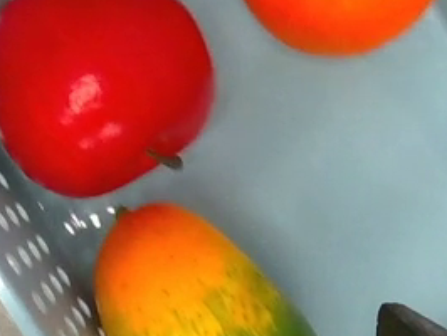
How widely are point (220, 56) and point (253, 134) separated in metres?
0.035

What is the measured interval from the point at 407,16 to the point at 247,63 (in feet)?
0.229

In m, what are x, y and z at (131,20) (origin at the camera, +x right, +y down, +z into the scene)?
(-0.028, -0.045, 0.206)

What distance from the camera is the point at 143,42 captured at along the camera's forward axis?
0.205 m

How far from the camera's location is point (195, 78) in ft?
0.720

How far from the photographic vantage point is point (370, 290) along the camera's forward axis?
0.286m

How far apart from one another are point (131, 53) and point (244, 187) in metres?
0.095

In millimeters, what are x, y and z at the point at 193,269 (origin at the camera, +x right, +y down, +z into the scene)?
(-10, 35, 225)

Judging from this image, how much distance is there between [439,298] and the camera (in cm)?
29.0

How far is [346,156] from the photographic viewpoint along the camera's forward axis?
28.4 centimetres

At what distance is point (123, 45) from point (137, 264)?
7.5 cm

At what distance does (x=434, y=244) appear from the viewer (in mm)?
289

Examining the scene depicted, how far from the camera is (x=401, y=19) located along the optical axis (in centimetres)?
23.3

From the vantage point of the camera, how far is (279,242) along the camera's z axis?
281 millimetres

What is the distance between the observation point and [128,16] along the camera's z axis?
0.206m

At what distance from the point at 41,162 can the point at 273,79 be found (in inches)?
4.39

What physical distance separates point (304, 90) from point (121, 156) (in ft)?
0.333

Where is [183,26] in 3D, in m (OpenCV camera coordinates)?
(-0.013, -0.046, 0.219)
